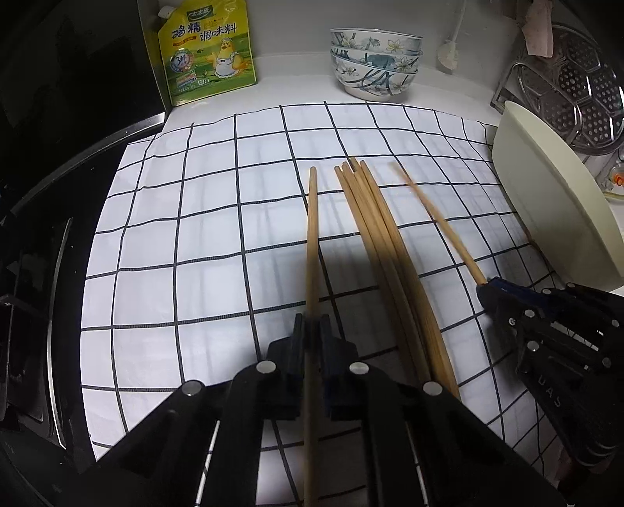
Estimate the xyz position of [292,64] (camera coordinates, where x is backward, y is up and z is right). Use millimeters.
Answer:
(-271, 300, -29)

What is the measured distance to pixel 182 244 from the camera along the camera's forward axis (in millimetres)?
144

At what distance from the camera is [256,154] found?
0.599ft

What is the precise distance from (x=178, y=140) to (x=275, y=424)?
0.806 ft

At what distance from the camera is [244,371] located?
0.073m

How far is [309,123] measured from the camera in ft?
0.659

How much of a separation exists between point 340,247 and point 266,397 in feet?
0.342

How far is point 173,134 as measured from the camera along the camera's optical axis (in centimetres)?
18.7

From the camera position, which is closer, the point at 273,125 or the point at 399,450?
the point at 399,450

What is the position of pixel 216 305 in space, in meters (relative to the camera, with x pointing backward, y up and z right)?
(-0.129, -0.025, -0.055)

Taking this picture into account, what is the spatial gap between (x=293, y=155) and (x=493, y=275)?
191 mm

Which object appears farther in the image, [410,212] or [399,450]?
[410,212]

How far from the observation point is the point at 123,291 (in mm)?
121

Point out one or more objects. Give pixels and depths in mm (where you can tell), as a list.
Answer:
- checked cloth (176, 242): 144 mm
- black stove (47, 218)
- metal steamer rack (577, 90)
- yellow seasoning pouch (209, 51)

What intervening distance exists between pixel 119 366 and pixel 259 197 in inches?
5.93

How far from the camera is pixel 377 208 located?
164 millimetres

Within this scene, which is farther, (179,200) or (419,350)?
(179,200)

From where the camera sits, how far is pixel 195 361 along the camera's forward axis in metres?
0.113
